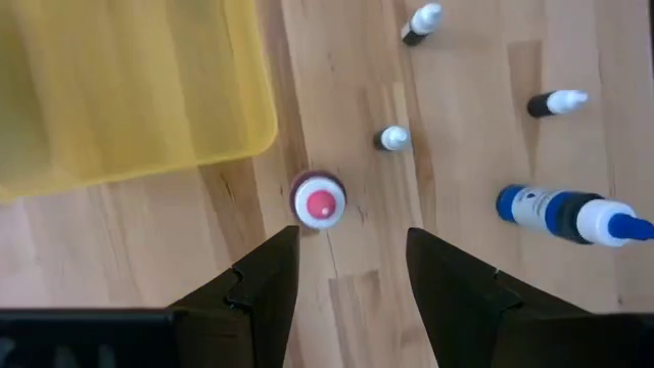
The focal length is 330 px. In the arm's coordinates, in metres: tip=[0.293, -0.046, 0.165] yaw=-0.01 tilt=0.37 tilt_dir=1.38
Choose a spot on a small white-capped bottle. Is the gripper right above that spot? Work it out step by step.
Small white-capped bottle: pixel (564, 101)
Where the gripper would land: (341, 225)
Offset right in the image ≈ 0.173 m
Offset up in the image ≈ 0.084 m
Image right, in the arm's axes = (cos(yaw), sin(yaw)) = (cos(-0.01), sin(-0.01)) = (1.000, -0.010)
Image up, in the arm's axes = (-sin(yaw), cos(yaw)) = (0.010, 1.000)
Move = offset right × image right + offset up × image up = 0.173 × (1.000, -0.010) + 0.084 × (0.010, 1.000) = (0.174, 0.082) m
Target = tip + move = (0.293, -0.046) + (0.174, 0.082) = (0.467, 0.036) m
Length of the move = √(0.174² + 0.082²) = 0.192 m
Lined up (within 0.02 m)? 0.192 ≥ 0.02, so no
